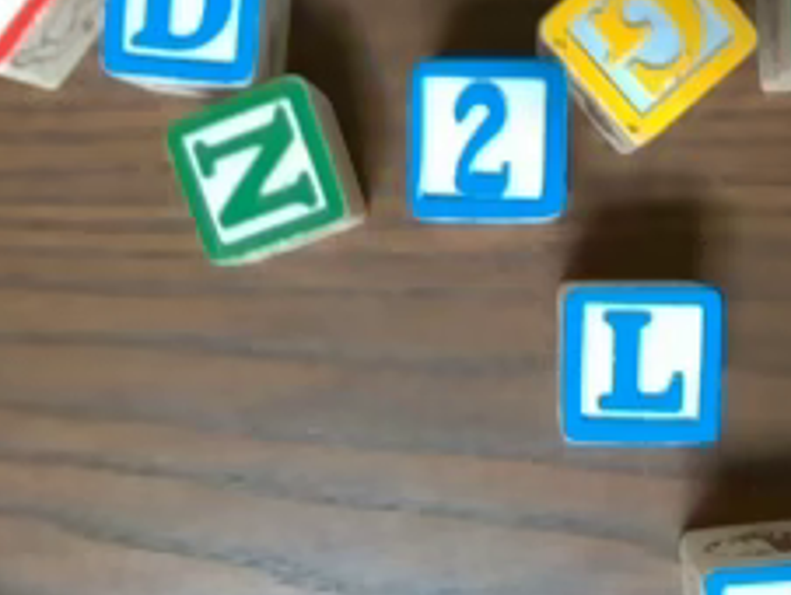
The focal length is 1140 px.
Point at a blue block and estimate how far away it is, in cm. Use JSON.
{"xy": [642, 330], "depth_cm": 21.7}
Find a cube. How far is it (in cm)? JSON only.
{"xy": [484, 176], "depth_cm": 21.6}
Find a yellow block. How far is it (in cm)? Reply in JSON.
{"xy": [649, 33], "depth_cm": 20.9}
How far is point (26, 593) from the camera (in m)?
0.268
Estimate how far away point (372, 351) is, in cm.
25.3
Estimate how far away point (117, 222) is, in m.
0.254
